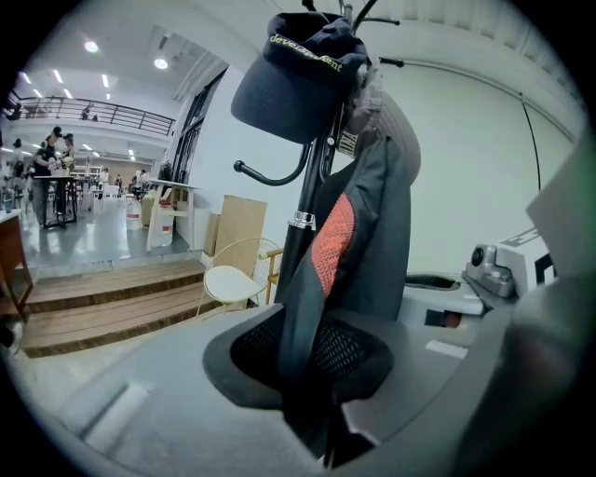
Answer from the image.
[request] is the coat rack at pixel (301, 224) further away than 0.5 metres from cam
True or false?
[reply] False.
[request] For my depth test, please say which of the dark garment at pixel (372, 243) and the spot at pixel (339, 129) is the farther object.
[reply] It would be the spot at pixel (339, 129).
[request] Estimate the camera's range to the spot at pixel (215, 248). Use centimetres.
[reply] It's 142.6 centimetres away.
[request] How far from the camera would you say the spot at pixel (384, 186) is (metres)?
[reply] The spot at pixel (384, 186) sits about 0.092 metres away.
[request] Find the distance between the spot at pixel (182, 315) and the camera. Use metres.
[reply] Depth: 0.834 metres.
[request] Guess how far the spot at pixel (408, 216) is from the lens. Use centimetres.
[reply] Estimated at 8.9 centimetres.
